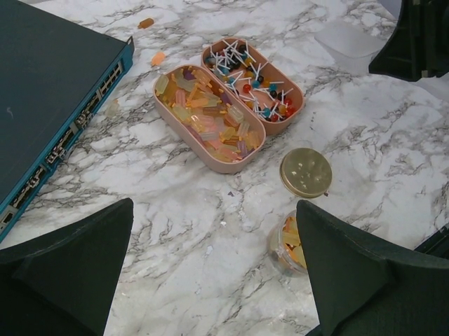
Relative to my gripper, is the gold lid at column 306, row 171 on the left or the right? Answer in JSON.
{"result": "right"}
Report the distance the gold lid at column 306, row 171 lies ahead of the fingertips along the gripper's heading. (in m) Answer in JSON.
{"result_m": 0.197}
